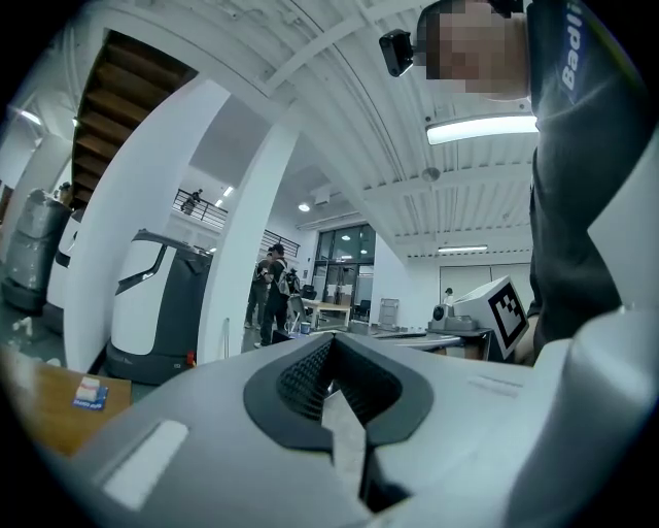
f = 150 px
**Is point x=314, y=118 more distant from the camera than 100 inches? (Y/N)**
N

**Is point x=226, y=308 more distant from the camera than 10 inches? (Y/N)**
Y

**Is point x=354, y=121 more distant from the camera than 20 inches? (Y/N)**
Y

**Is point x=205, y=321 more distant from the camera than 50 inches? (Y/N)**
N

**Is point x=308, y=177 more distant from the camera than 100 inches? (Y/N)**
Y

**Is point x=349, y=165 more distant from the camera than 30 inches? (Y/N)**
Y

